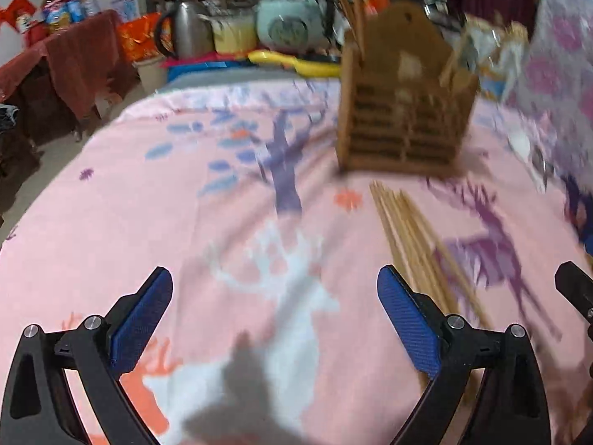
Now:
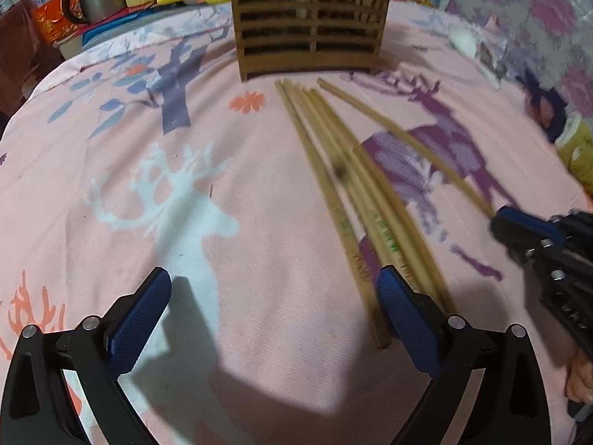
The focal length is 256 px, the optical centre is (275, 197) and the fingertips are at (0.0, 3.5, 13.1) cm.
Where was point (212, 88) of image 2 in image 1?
[317, 177]
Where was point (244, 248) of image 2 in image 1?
[342, 323]
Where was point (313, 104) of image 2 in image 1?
[399, 211]
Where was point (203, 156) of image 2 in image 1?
[315, 247]
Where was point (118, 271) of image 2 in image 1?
[235, 326]
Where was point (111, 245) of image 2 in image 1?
[227, 302]
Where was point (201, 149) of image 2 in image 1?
[313, 239]
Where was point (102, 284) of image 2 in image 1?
[217, 335]
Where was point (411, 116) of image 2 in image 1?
[470, 226]
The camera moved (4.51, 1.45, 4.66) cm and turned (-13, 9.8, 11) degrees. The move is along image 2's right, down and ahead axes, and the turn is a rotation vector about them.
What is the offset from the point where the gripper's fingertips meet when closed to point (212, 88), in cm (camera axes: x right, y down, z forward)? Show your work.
Same point in image 1: (317, 177)
Lens distortion: too large to triangulate
Depth by eye: about 21.0 cm
Right of the camera: about -5.7 cm
Down from the camera: about -9.8 cm
Offset = (right, down, depth) - fingertips = (-5.7, -9.8, 21.0) - (0.0, 3.5, 13.1) = (-5.7, -13.3, 7.9) cm
Between the fingers? no
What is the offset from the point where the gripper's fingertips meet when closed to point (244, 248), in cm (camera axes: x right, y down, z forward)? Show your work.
Same point in image 1: (342, 323)
Lens distortion: too large to triangulate
Depth by eye: about 12.7 cm
Right of the camera = (x - centre x) * depth / focal length = (244 - 275) * 12.7 / 256 = -1.5 cm
Down from the camera = (y - centre y) * depth / focal length = (248 - 197) * 12.7 / 256 = 2.5 cm
Offset = (right, down, depth) - fingertips = (-1.5, 2.5, 12.7) - (0.0, 3.5, 13.1) = (-1.5, -1.0, -0.4) cm
Between the fingers? yes
